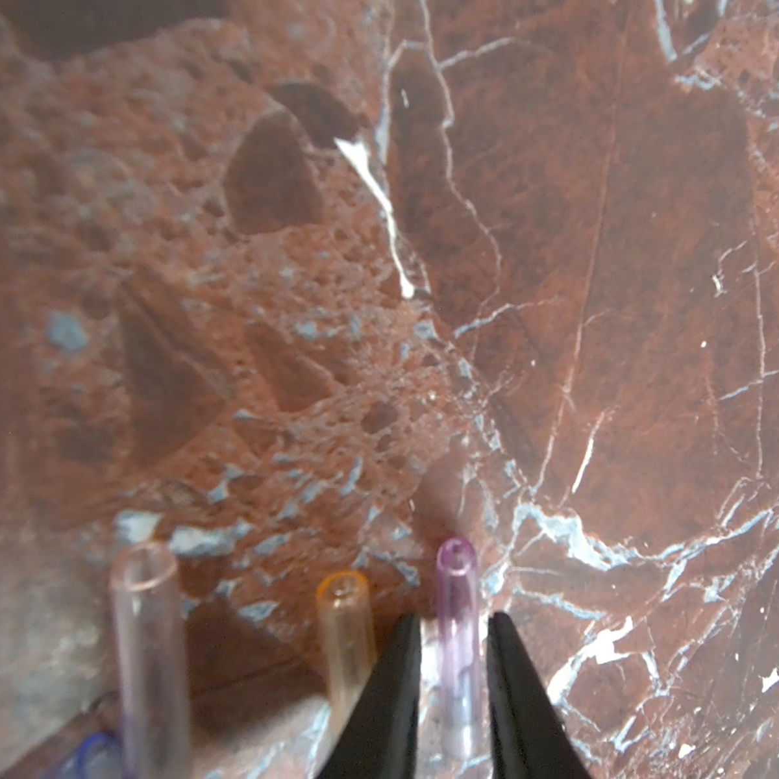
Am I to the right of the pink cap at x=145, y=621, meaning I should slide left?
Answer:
Yes.
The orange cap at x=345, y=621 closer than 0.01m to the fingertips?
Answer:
No.
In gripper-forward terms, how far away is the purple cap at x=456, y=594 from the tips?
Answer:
0.006m.
